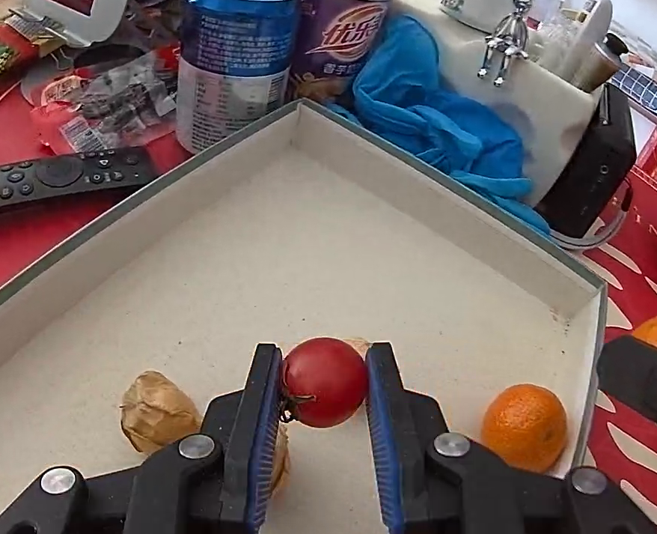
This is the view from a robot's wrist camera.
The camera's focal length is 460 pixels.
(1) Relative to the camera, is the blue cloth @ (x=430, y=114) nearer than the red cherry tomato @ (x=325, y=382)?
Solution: no
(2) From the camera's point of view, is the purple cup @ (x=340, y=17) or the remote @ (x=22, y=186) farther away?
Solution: The purple cup is more distant.
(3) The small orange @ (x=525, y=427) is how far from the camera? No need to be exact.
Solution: 15 centimeters from the camera.
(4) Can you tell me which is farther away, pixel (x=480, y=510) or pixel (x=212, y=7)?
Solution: That would be pixel (x=212, y=7).
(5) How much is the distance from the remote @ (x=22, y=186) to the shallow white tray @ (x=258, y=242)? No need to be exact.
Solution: It comes to 12 centimeters.
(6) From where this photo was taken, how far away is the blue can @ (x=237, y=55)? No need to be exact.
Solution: About 21 centimeters from the camera.
